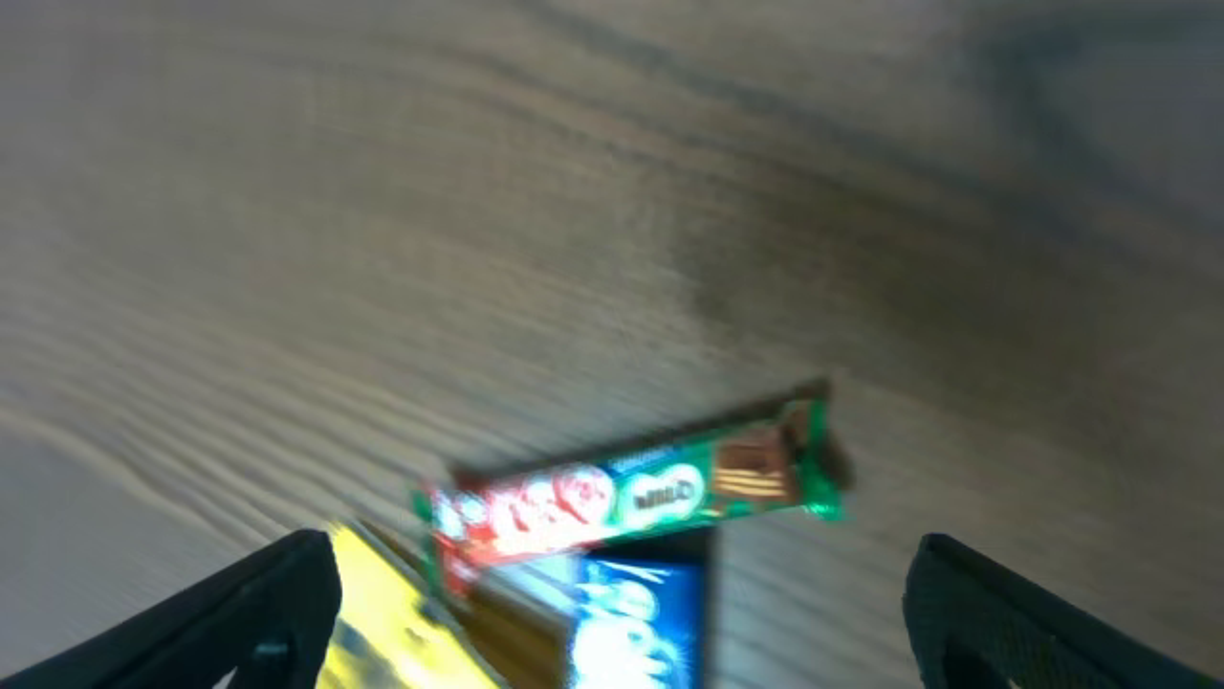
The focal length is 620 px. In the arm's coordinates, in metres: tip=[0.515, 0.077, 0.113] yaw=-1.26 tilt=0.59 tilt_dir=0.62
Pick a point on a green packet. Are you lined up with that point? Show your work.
Green packet: at (733, 471)
Going straight down, the gripper lands at: (676, 487)
Error right in the image ≈ 0.017 m
Error up in the image ≈ 0.005 m
Image right, in the arm's axes = (cos(yaw), sin(yaw)) = (cos(-1.26), sin(-1.26)) = (0.306, -0.952)
Image up, in the arm's axes = (-sin(yaw), cos(yaw)) = (0.952, 0.306)
Move = error right * image right + error up * image up = 0.017 * (0.306, -0.952) + 0.005 * (0.952, 0.306) = (0.010, -0.015) m
New position = tip + move = (0.515, 0.077) + (0.010, -0.015) = (0.525, 0.062) m
Distance to move = sqrt(0.010^2 + (-0.015)^2) = 0.018 m
Lined up (within 0.02 m)? 0.018 < 0.02, so yes
